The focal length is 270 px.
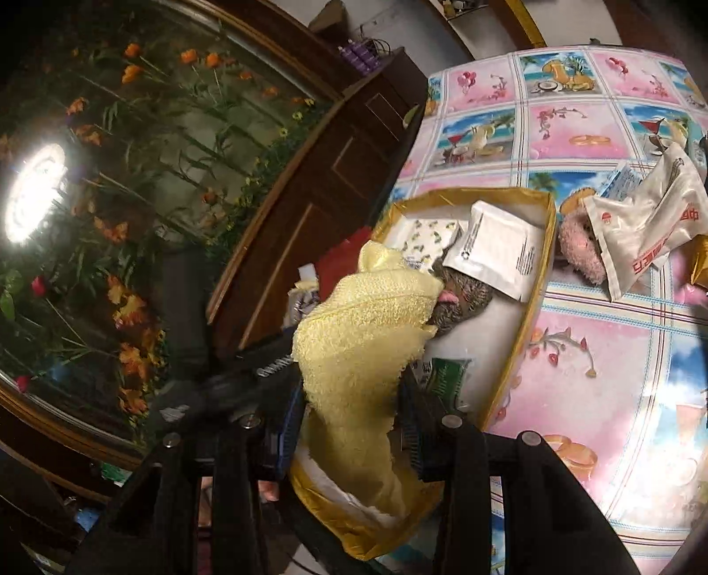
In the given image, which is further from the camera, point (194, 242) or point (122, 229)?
point (194, 242)

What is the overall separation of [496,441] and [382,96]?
1.447 metres

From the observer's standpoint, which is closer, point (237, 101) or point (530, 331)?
point (530, 331)

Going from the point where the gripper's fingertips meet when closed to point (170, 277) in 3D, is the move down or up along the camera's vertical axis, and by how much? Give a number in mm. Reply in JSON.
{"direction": "up", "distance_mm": 50}

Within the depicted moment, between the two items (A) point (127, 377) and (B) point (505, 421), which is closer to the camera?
(B) point (505, 421)

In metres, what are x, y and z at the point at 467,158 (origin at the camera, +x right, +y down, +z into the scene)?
(0.144, -0.174, 0.281)

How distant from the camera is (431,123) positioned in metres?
0.365

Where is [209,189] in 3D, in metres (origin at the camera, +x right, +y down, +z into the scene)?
(-0.515, -0.403, 0.843)

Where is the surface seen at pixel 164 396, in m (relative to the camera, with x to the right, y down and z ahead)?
(-0.109, 0.056, 0.125)

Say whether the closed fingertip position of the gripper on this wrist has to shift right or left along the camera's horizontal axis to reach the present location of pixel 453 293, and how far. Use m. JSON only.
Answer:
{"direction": "right", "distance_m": 0.068}

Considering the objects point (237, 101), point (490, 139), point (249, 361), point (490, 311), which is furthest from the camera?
point (237, 101)

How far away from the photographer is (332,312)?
0.107 meters

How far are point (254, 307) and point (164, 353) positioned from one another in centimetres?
37.3

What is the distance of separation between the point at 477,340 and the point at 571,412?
9.1 cm

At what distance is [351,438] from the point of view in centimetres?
9.8

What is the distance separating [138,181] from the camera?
658 mm

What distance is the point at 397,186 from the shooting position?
0.355 m

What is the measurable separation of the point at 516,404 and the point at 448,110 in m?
0.428

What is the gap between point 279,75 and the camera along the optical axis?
0.907m

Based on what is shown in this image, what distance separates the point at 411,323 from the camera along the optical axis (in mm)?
113

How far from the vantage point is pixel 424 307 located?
0.385ft

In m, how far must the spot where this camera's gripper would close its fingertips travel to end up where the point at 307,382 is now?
0.035

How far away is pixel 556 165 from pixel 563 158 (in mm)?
14

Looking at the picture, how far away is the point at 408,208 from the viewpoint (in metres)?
0.272

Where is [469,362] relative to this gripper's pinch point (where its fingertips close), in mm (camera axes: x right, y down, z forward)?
(87, 10, 56)

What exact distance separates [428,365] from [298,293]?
0.690 m

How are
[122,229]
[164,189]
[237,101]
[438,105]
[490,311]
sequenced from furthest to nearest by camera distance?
1. [237,101]
2. [164,189]
3. [122,229]
4. [438,105]
5. [490,311]
